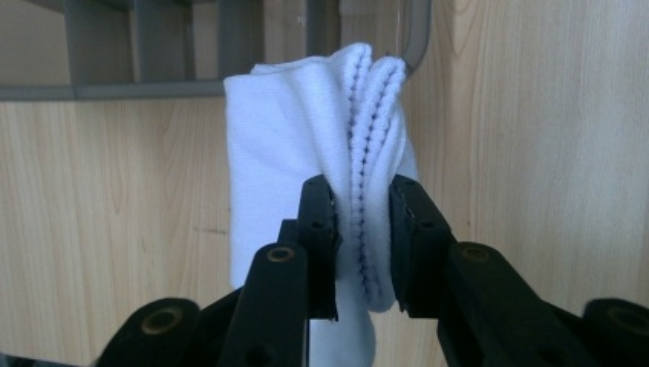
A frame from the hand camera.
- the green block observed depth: No green block visible.
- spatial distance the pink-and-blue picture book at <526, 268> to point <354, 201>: No pink-and-blue picture book in view.
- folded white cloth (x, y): <306, 153>
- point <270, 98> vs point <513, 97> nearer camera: Point <270, 98>.
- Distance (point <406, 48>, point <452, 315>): 8.0 inches.
